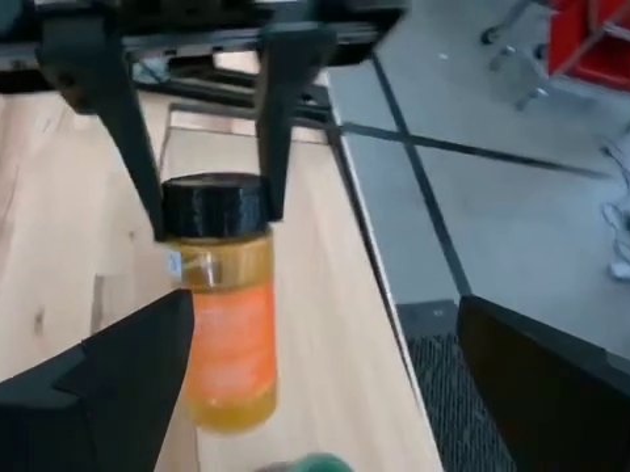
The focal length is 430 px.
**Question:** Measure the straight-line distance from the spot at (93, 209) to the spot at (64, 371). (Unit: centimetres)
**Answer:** ~52.2 centimeters

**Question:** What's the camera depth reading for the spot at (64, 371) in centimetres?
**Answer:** ~6.2 centimeters

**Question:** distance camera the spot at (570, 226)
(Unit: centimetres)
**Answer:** ~233.8 centimeters

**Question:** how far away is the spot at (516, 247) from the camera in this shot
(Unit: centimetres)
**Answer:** ~205.8 centimeters

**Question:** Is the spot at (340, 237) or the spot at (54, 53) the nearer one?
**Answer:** The spot at (54, 53)

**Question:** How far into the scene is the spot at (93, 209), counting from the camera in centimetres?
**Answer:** ~52.1 centimeters

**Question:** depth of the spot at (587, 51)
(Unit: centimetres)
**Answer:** ~276.2 centimeters

